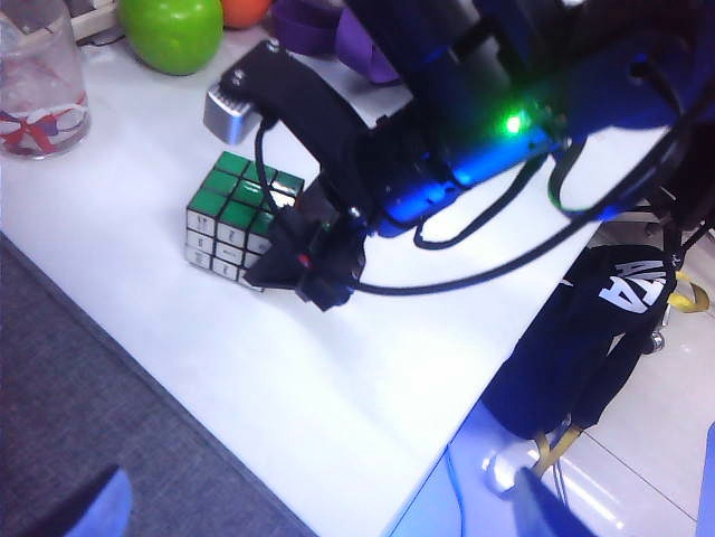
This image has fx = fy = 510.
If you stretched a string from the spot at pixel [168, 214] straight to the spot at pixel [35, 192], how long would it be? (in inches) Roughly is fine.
It's about 3 in.
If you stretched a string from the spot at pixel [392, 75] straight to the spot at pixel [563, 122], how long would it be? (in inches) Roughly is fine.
It's about 11 in.
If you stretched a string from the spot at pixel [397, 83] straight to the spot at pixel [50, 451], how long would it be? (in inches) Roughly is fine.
It's about 16 in.
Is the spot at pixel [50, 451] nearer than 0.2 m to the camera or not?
no
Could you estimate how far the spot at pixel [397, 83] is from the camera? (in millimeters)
It's roughly 506 mm from the lens.
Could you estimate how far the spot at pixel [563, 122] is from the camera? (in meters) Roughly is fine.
It's 0.21 m away.
